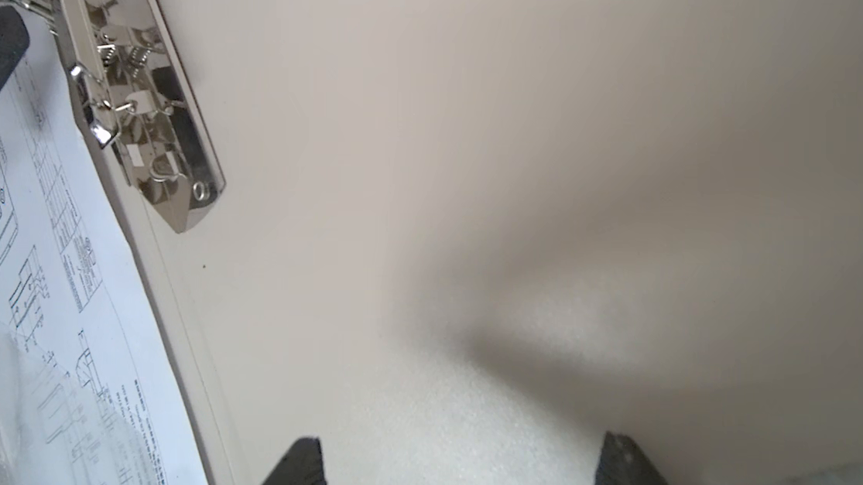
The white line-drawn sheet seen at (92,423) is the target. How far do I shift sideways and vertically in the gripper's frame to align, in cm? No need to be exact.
left: 16 cm, down: 11 cm
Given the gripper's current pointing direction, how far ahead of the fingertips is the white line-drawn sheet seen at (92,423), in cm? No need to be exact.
10 cm
